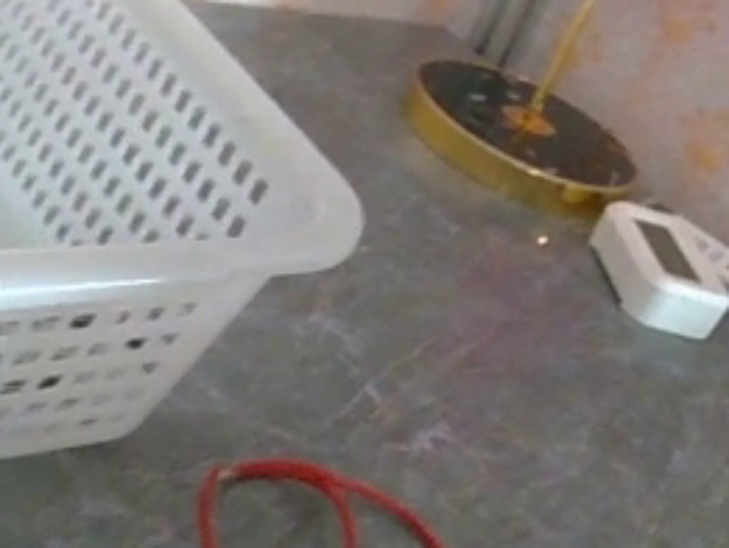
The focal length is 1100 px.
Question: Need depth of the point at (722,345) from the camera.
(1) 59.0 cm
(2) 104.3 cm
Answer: (1) 59.0 cm

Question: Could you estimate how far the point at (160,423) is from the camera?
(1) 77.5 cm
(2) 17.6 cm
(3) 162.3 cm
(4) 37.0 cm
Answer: (4) 37.0 cm

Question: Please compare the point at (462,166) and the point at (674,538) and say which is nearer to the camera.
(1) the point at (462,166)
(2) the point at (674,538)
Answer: (2) the point at (674,538)

